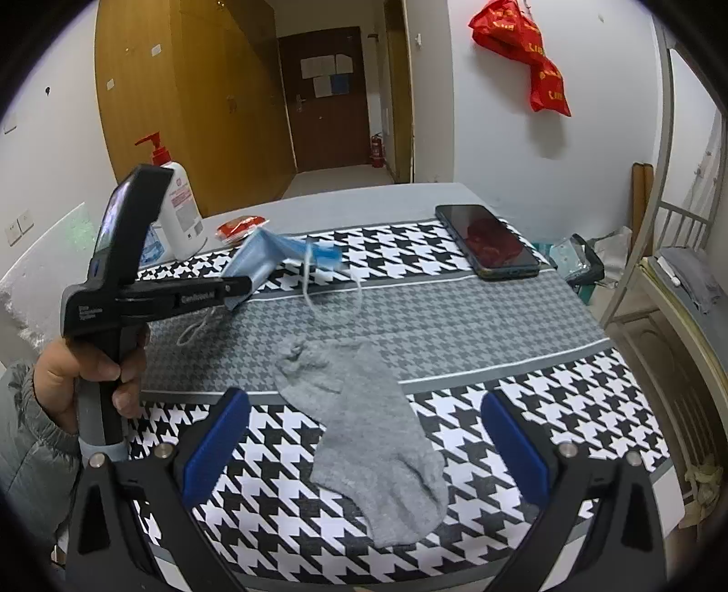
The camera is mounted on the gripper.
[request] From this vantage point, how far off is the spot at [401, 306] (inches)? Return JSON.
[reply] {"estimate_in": 9.4}
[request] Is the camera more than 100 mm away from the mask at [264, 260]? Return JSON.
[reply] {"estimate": true}
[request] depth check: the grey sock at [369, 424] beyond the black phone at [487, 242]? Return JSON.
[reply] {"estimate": false}
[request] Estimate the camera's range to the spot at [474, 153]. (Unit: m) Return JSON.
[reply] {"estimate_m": 1.068}
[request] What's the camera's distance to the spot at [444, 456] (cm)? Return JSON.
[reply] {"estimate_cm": 14.2}
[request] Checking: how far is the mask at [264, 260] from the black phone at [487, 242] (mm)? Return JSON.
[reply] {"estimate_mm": 242}
